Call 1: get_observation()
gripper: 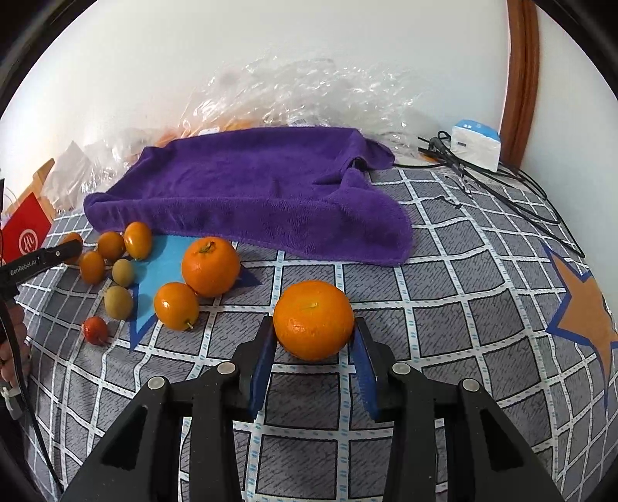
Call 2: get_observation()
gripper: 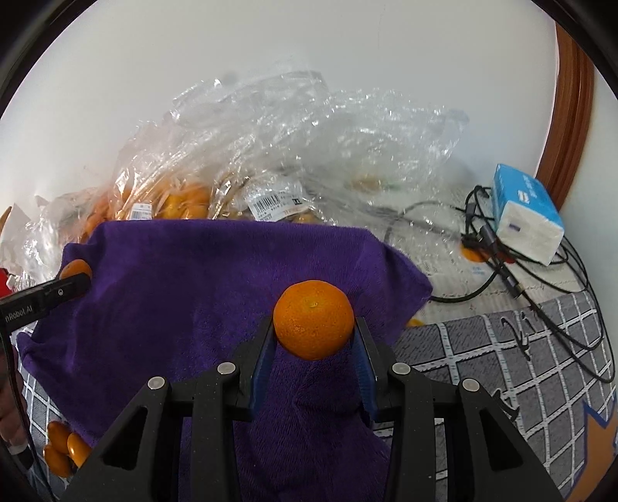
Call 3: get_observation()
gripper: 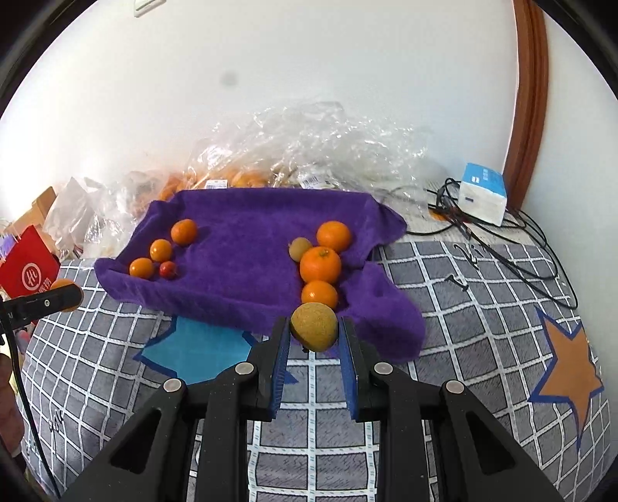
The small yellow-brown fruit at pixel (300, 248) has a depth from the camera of 258 millimeters.
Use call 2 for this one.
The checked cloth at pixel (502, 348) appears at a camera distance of 131 millimeters.
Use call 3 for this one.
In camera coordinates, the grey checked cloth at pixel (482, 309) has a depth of 202 millimeters.
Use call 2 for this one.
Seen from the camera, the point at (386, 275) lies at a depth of 155 millimeters.
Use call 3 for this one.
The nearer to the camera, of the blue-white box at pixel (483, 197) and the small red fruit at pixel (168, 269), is the small red fruit.
